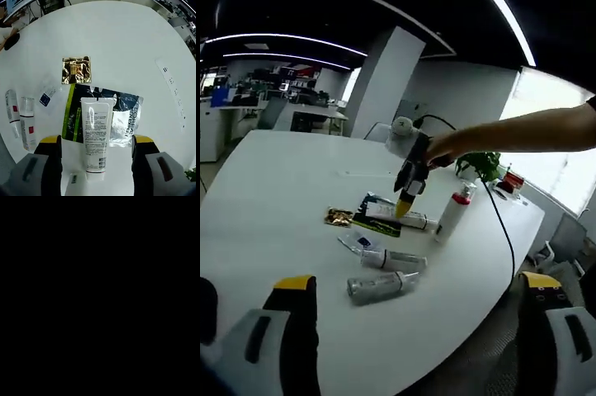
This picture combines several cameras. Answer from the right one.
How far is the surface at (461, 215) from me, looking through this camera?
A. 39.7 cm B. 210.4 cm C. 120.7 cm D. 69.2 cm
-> A
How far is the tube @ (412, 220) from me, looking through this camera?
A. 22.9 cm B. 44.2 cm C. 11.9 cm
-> B
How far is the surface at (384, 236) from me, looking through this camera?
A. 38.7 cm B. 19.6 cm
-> A
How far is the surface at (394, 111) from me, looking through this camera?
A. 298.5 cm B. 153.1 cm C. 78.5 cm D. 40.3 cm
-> A
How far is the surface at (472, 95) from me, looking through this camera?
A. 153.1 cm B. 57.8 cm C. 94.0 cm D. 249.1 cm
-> D
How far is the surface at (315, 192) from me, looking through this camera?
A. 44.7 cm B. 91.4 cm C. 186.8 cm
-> A
